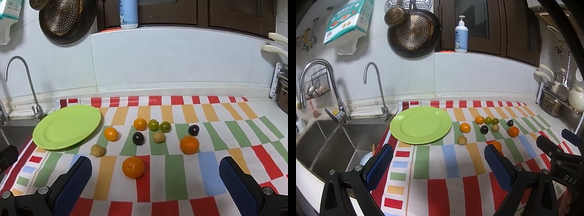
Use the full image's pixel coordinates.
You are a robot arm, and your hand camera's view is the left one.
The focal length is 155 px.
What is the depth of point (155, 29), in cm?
44.3
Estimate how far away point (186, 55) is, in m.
0.491
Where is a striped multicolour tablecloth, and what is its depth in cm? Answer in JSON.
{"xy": [171, 215], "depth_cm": 20.0}
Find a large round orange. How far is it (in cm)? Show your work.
Pixel: (133, 167)
Endpoints: (121, 167), (145, 167)
Size in the image = 145 - 121 = 24 px
Actual size ≈ 4.2 cm
Depth = focal length × actual size / size in the image = 155 × 4.2 / 24 = 27.1 cm
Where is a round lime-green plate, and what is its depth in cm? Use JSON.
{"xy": [53, 142], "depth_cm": 33.8}
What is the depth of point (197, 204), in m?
0.214
